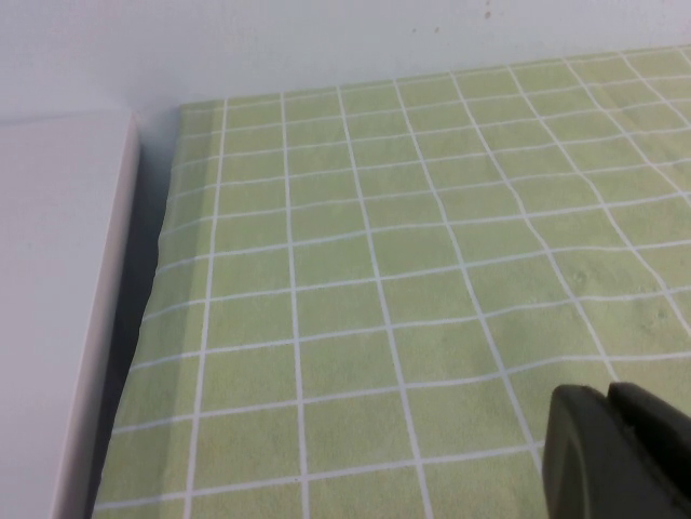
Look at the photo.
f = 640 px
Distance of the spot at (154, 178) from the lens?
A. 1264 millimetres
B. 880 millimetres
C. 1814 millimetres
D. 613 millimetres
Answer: D
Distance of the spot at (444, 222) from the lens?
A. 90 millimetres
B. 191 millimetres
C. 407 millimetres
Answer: C
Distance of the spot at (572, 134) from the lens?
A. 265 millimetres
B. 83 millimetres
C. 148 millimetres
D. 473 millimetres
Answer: D
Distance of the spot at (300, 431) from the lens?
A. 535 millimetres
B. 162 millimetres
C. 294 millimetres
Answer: C
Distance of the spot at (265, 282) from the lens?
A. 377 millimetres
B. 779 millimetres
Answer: A
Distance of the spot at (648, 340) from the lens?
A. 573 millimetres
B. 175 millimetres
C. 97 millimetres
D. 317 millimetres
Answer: D
